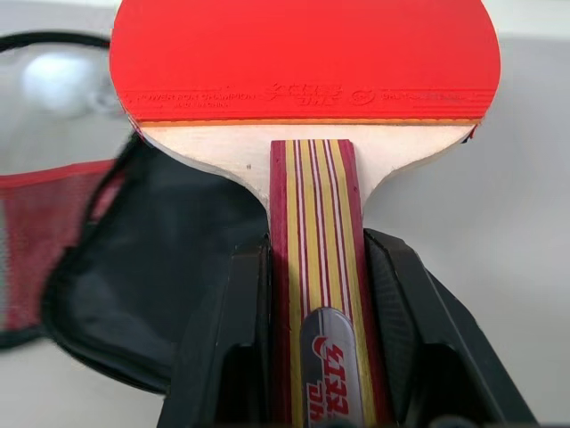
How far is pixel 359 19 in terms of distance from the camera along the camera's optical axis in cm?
12.9

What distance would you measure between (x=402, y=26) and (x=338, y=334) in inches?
4.50

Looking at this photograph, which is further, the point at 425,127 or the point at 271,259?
the point at 425,127

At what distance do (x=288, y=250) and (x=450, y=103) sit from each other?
0.270 feet

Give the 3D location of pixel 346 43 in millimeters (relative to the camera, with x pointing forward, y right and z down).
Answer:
(126, 24, -62)

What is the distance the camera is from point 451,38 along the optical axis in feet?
0.419

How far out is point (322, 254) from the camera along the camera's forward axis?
0.083m

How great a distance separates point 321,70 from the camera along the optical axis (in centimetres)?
12.3

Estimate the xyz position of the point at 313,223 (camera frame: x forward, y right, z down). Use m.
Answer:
(0.088, 0.008, 0.002)

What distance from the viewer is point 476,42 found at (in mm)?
129

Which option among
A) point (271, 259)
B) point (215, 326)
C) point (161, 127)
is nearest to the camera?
point (215, 326)

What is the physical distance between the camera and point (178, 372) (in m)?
0.057

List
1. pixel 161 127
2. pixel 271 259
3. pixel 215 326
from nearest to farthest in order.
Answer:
pixel 215 326 < pixel 271 259 < pixel 161 127

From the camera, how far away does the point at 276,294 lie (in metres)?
0.080

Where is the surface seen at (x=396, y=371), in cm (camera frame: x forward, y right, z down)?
(6.4, 2.1, 2.9)

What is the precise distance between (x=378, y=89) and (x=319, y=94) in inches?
0.82

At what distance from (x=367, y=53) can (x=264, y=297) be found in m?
0.099

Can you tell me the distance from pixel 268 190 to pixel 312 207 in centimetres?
2.0

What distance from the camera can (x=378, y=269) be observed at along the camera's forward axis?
0.078m

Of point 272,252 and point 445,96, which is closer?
point 272,252

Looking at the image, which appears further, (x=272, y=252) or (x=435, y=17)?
(x=435, y=17)

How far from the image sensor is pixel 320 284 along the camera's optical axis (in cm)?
7.9
